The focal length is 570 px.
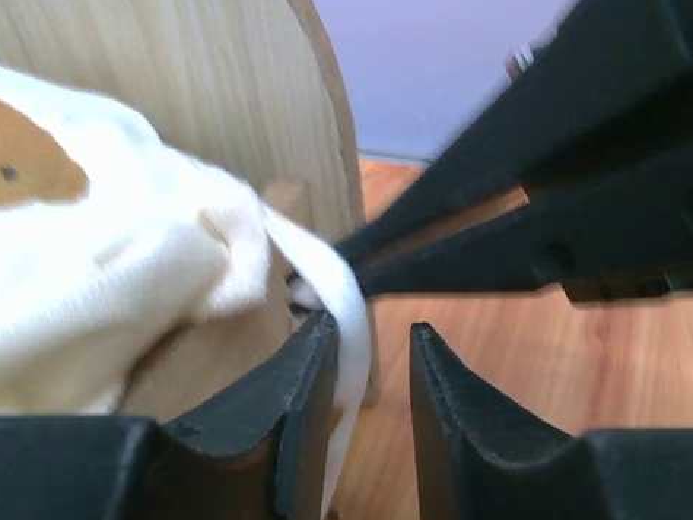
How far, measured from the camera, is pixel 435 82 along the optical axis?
0.504m

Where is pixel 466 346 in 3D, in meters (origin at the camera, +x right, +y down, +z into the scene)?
(0.063, 0.045, 0.295)

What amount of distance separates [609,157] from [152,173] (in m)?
0.116

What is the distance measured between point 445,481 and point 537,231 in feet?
0.215

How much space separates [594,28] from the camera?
3.60 inches

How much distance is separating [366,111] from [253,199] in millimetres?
414

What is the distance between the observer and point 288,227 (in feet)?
0.504

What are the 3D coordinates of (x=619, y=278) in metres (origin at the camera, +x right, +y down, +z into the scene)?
(0.050, 0.003, 0.102)

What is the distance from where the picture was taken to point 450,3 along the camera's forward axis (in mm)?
460

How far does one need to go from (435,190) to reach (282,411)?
0.065 m

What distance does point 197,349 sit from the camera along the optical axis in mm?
150

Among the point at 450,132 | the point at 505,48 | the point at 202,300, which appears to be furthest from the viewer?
the point at 450,132

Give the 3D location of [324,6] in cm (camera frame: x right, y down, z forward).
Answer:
(-1.9, -22.6, 50.7)

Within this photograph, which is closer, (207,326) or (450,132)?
(207,326)

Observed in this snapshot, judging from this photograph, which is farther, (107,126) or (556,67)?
(107,126)

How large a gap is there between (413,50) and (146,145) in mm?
380

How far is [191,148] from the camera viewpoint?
21.2cm

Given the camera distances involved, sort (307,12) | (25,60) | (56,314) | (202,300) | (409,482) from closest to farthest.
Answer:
1. (56,314)
2. (202,300)
3. (307,12)
4. (25,60)
5. (409,482)

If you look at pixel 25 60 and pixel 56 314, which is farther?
pixel 25 60

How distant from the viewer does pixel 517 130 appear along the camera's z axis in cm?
11.1

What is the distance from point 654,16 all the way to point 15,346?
0.115 meters

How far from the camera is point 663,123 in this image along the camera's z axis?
93 millimetres

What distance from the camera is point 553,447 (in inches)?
2.48
